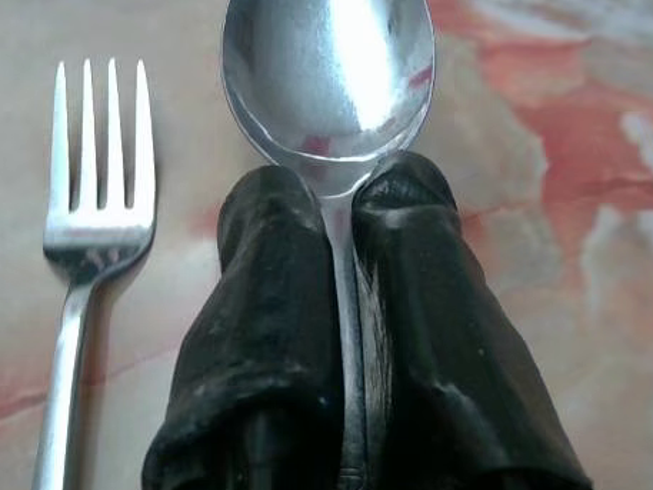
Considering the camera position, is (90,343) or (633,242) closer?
(90,343)

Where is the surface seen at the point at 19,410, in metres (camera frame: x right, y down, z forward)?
(-0.055, 0.029, 0.099)

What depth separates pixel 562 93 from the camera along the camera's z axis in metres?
0.176

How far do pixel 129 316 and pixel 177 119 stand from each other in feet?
0.183

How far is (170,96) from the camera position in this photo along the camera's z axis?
0.492 feet

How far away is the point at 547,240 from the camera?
137mm

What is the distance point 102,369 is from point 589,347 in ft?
0.321

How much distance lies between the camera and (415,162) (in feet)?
0.345

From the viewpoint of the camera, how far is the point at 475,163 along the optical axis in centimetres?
15.0

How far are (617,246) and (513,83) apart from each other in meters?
0.064

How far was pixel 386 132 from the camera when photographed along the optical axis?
0.387 ft

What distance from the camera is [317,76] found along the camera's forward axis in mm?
112

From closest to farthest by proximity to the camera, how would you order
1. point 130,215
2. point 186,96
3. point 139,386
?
1. point 139,386
2. point 130,215
3. point 186,96

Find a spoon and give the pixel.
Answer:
(330, 43)

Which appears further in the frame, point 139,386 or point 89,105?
point 89,105

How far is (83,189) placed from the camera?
5.05 inches

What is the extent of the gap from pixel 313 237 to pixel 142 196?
60 mm

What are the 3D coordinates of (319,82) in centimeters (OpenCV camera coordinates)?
(-0.2, -3.1, 11.2)
